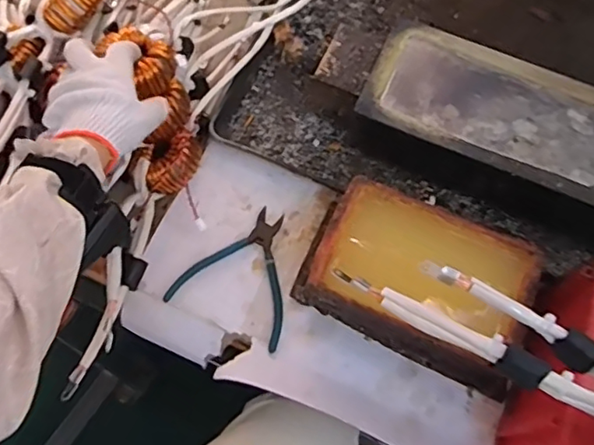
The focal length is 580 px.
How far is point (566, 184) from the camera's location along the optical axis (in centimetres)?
56.8

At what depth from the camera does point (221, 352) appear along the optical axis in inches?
23.00

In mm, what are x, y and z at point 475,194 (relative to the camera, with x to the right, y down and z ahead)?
(198, -31, 646)

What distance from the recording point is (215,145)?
654mm

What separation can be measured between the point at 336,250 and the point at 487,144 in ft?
0.622

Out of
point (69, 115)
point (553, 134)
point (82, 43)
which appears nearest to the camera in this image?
point (69, 115)

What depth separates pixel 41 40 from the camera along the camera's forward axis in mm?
640

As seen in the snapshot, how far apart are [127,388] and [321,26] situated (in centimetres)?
88.0

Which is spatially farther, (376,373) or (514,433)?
(376,373)

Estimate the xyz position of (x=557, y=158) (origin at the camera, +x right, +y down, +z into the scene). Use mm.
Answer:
(262, -65, 587)

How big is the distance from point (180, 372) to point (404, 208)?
2.707 feet

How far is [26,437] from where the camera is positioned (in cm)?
105.4

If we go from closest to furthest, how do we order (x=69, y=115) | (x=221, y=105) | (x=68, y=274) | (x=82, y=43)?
(x=68, y=274)
(x=69, y=115)
(x=82, y=43)
(x=221, y=105)

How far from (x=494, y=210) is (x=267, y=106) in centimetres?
28.7

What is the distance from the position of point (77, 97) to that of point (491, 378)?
1.502ft

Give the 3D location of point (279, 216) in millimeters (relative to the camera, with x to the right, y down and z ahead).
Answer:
(-20, -6, 632)

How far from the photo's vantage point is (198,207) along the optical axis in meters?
0.627

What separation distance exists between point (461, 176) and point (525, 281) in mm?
132

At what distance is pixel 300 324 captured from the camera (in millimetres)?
586

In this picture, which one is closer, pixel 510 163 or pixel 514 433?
pixel 514 433

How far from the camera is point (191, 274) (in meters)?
0.595

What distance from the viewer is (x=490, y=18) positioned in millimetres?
755
